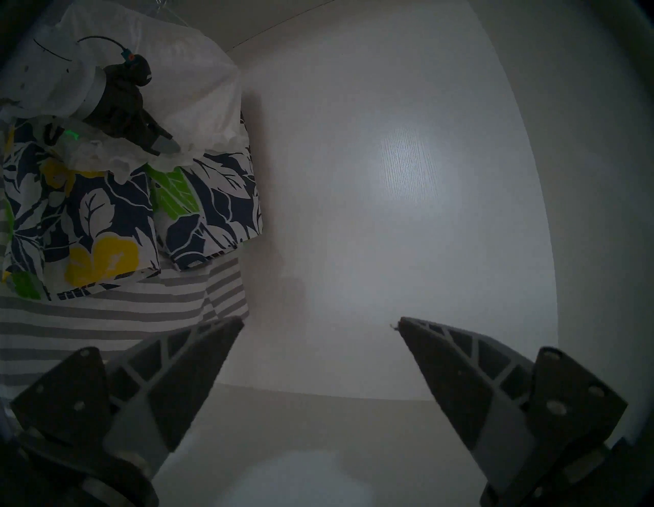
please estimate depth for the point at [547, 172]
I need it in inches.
13.6 in
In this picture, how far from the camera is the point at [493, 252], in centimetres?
41.0 cm
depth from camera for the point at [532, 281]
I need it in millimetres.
384 mm
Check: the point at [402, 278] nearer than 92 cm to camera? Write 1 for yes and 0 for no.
1
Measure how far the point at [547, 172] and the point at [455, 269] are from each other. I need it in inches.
8.8 in
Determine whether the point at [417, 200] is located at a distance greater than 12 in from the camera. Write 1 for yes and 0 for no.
1
